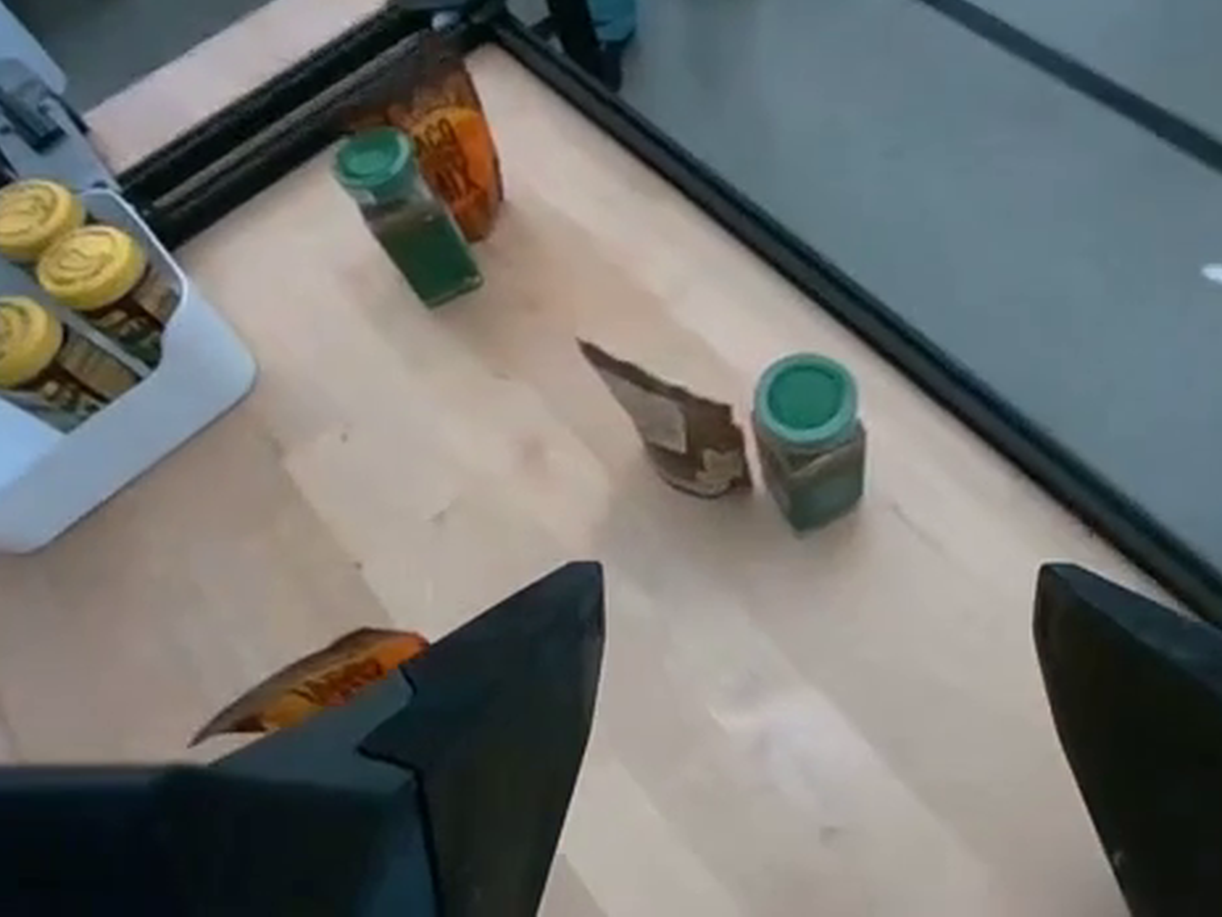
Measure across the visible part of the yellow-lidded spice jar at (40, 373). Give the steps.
Physical span: about 4.7 cm
Endpoints: (19, 406), (68, 332)
Apparent span = sqrt((68 - 19)^2 + (406 - 332)^2) = 89 px
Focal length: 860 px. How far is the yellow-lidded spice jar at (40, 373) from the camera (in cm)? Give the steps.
Distance from the camera = focal length * physical span / apparent span = 860 * 4.7 / 89 = 45.4 cm
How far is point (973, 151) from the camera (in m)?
1.655
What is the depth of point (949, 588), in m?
0.436
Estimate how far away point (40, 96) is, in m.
0.638
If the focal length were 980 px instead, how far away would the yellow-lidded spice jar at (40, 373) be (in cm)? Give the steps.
Distance from the camera = focal length * physical span / apparent span = 980 * 4.7 / 89 = 51.8 cm
